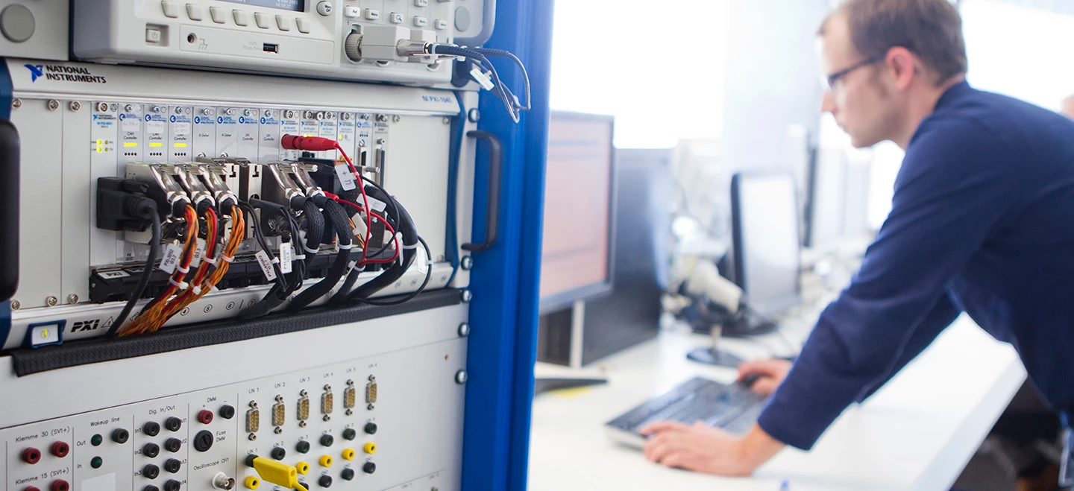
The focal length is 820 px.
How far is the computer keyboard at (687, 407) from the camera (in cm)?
152.1
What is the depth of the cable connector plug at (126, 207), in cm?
62.3
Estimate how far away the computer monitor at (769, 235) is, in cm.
208.0
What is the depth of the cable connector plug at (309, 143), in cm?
73.8
